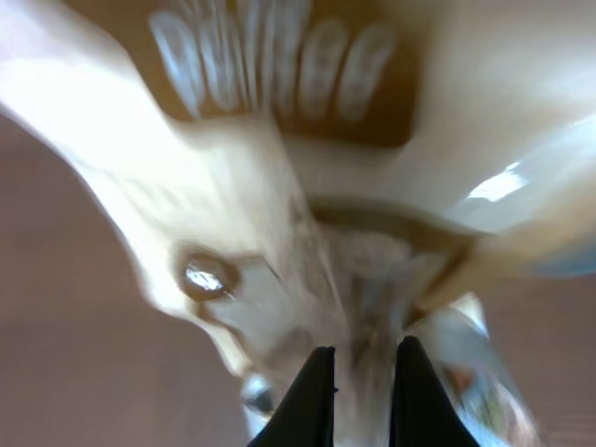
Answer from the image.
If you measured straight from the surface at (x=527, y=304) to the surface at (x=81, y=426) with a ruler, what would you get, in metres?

0.512

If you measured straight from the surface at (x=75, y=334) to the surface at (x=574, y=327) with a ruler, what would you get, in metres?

0.574

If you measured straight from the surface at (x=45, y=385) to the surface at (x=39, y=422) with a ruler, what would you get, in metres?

0.037

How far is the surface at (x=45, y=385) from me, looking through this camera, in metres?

0.475

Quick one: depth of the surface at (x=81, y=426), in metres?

0.456

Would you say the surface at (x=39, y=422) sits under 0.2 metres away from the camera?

no

